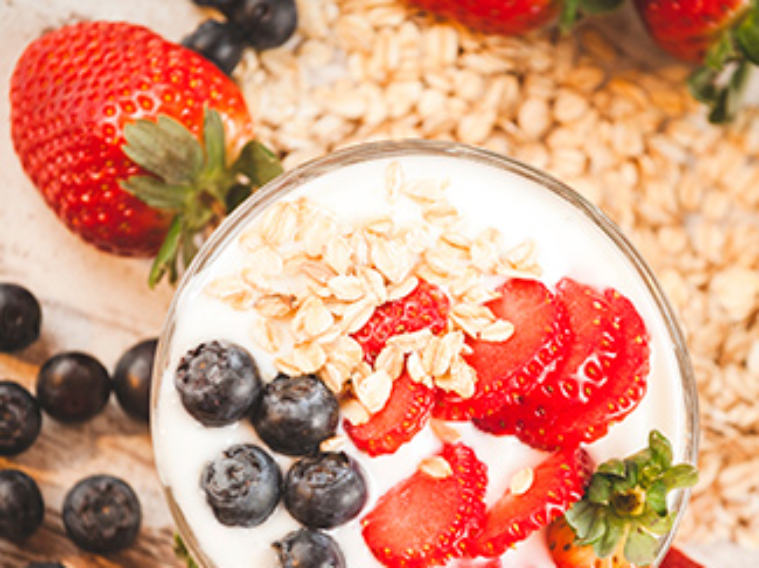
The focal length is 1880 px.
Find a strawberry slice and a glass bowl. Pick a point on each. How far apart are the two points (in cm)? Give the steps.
Strawberry slice: pixel (585, 379), depth ≈ 29.3 cm
Glass bowl: pixel (353, 197), depth ≈ 31.0 cm
Difference across the image ≈ 4.8 cm
Depth difference = 31.0 - 29.3 = 1.7 cm
Straight-line distance = sqrt(difference across the image^2 + depth difference^2) = sqrt(4.8^2 + 1.7^2) = 5.1 cm
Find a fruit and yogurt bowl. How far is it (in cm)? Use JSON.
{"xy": [423, 417], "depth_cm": 29.5}
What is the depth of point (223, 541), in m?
0.304
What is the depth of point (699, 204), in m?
0.367
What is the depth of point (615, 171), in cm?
36.5
